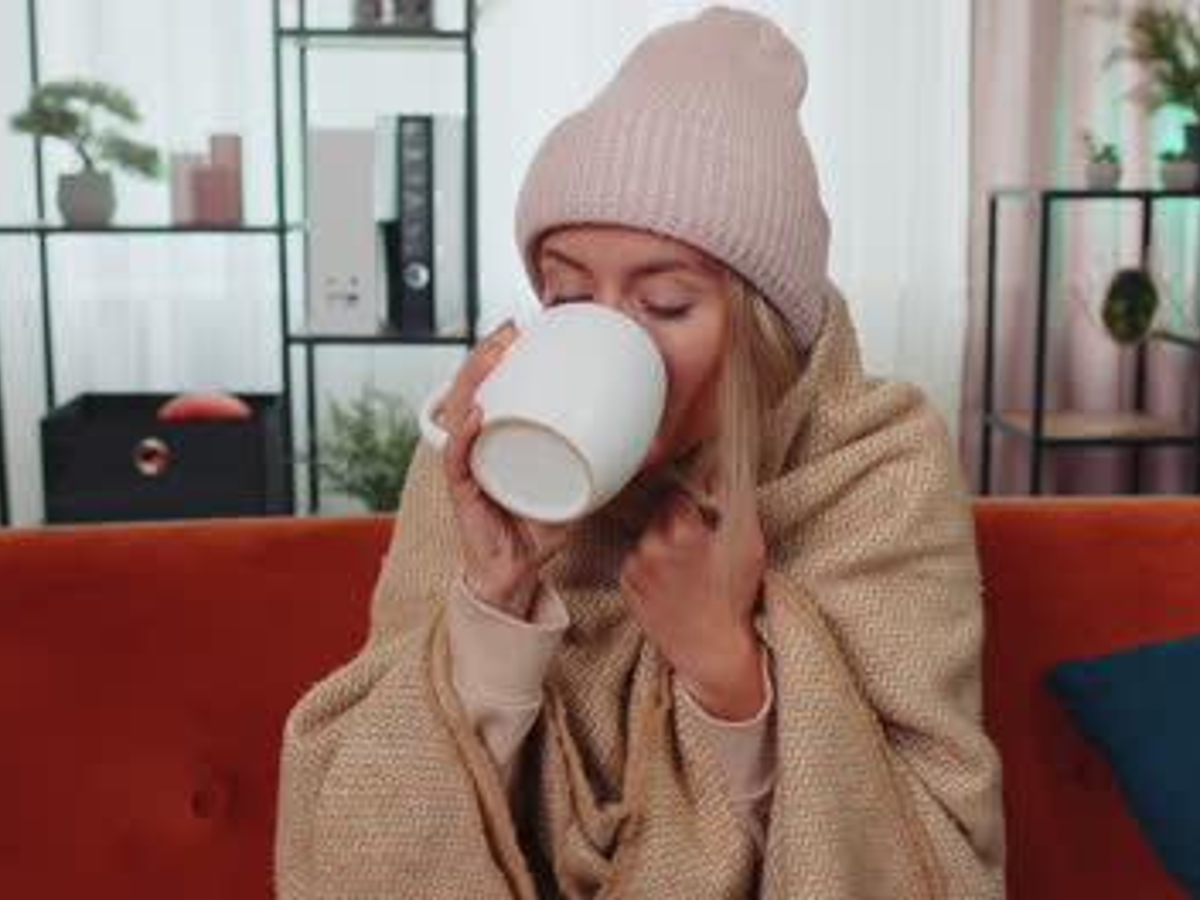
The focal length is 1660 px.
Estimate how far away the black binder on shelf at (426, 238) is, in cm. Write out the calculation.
Edge pixels: (421, 114), (422, 337)
Actual span ≈ 39.6 cm
Apparent span = √((422 − 421)² + (337 − 114)²) = 223 px
Distance from the camera = focal length × actual span / apparent span = 1660 × 39.6 / 223 = 294.8 cm
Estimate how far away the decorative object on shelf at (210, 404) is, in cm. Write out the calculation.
Edge pixels: (157, 410), (251, 409)
Actual span ≈ 16.8 cm
Apparent span = √((251 − 157)² + (410 − 409)²) = 94 px
Distance from the camera = focal length × actual span / apparent span = 1660 × 16.8 / 94 = 296.7 cm
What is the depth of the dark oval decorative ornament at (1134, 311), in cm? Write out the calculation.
Edge pixels: (1130, 266), (1130, 345)
Actual span ≈ 16.0 cm
Apparent span = 345 − 266 = 79 px
Distance from the camera = focal length × actual span / apparent span = 1660 × 16.0 / 79 = 336.2 cm
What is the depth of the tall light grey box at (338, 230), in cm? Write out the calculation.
Edge pixels: (340, 128), (344, 335)
Actual span ≈ 36.6 cm
Apparent span = √((344 − 340)² + (335 − 128)²) = 207 px
Distance from the camera = focal length × actual span / apparent span = 1660 × 36.6 / 207 = 293.5 cm
